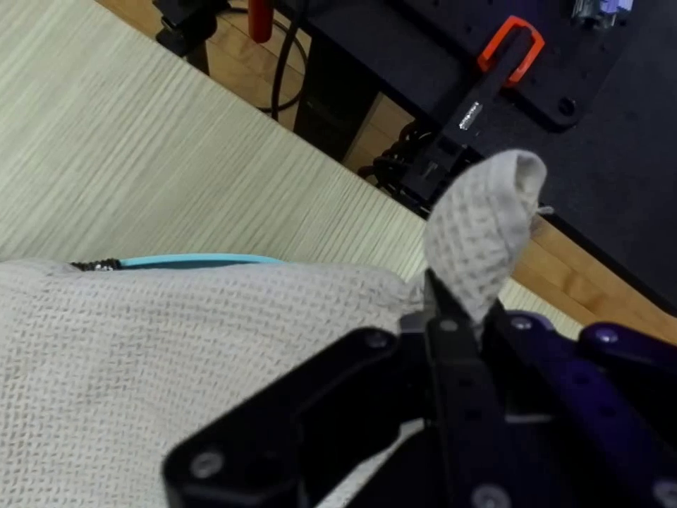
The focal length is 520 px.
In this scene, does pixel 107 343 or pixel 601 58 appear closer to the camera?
pixel 107 343

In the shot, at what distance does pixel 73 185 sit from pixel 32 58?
80 mm

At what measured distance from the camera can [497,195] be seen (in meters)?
0.15

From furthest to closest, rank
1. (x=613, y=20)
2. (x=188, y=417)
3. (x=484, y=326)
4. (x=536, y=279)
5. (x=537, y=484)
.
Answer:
(x=536, y=279), (x=613, y=20), (x=188, y=417), (x=484, y=326), (x=537, y=484)

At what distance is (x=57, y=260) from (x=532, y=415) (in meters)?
0.28

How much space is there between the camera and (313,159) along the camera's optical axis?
335 mm

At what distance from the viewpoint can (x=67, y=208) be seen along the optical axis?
0.994 ft

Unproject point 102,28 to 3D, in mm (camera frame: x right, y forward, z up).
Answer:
(-144, 323, 138)

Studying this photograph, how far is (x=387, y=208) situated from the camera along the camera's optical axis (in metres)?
0.34

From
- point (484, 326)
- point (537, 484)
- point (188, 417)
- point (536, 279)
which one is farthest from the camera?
point (536, 279)

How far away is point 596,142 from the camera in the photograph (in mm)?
375

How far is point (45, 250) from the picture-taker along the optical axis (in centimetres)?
29.8

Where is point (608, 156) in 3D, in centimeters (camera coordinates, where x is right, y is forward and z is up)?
(20.1, 37.6, 7.3)

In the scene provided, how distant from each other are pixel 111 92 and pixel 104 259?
10.2 cm

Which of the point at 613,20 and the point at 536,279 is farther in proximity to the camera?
the point at 536,279

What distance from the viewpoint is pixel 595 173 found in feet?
1.23

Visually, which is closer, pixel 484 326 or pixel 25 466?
pixel 484 326

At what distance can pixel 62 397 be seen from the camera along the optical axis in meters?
0.27

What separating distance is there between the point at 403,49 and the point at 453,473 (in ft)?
1.11

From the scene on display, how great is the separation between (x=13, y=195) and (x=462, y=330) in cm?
27.9

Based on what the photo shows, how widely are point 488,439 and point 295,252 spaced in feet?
0.82

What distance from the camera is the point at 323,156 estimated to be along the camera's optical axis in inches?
13.28

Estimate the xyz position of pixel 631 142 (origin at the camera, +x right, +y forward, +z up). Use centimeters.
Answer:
(22.1, 38.1, 8.4)
